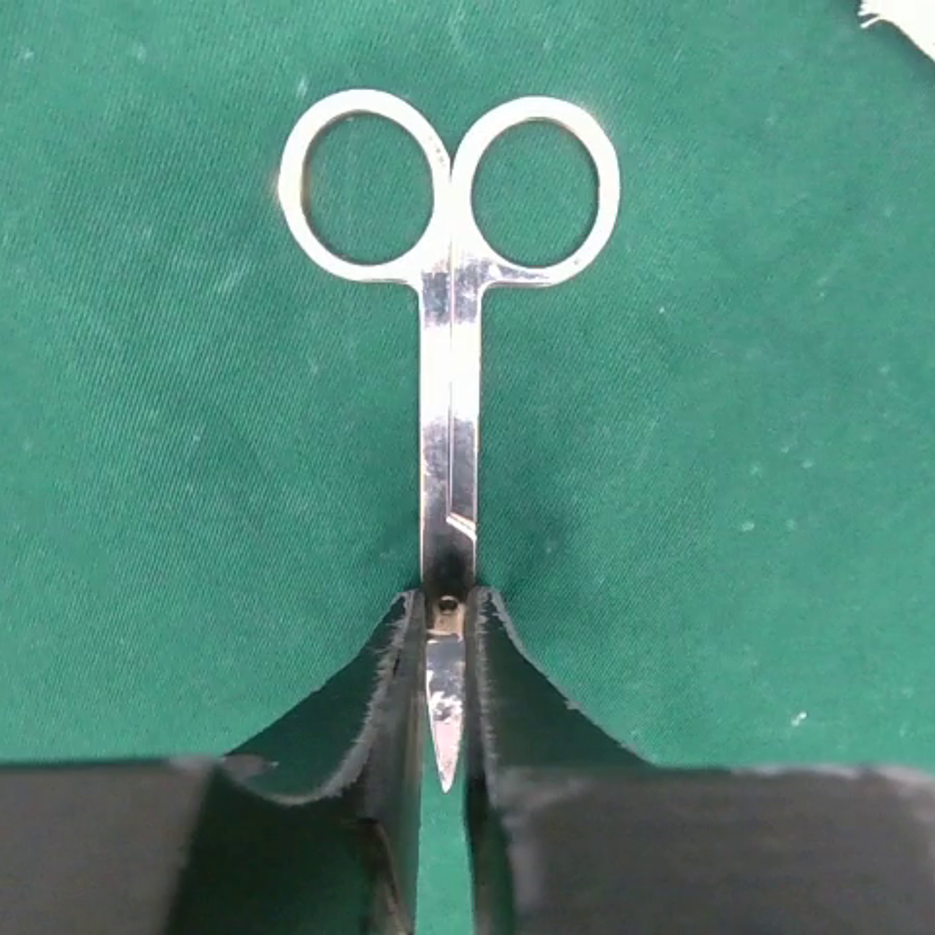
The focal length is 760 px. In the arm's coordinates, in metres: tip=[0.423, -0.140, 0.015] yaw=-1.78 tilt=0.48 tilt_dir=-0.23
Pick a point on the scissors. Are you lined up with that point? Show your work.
Scissors: at (452, 263)
Going straight down, the gripper lands at: (451, 599)
Error right in the picture ≈ 0.001 m
Error up in the picture ≈ 0.064 m
Picture right, in the arm's axes = (cos(yaw), sin(yaw)) = (cos(-1.78), sin(-1.78)) = (-0.208, -0.978)
Picture up, in the arm's axes = (-sin(yaw), cos(yaw)) = (0.978, -0.208)
Move = error right × picture right + error up × picture up = 0.001 × (-0.208, -0.978) + 0.064 × (0.978, -0.208) = (0.062, -0.014) m
New position = tip + move = (0.423, -0.140) + (0.062, -0.014) = (0.485, -0.154) m
Distance to move = √(0.062² + (-0.014)²) = 0.064 m
Lined up (within 0.02 m)? 0.064 ≥ 0.02, so no
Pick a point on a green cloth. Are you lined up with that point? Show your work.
Green cloth: at (795, 443)
Going straight down, the gripper lands at: (451, 599)
Error right in the picture ≈ 0.063 m
Error up in the picture ≈ 0.033 m
Picture right, in the arm's axes = (cos(yaw), sin(yaw)) = (cos(-1.78), sin(-1.78)) = (-0.208, -0.978)
Picture up, in the arm's axes = (-sin(yaw), cos(yaw)) = (0.978, -0.208)
Move = error right × picture right + error up × picture up = 0.063 × (-0.208, -0.978) + 0.033 × (0.978, -0.208) = (0.019, -0.068) m
New position = tip + move = (0.423, -0.140) + (0.019, -0.068) = (0.442, -0.208) m
Distance to move = √(0.019² + (-0.068)²) = 0.071 m
Lined up (within 0.02 m)? 0.071 ≥ 0.02, so no
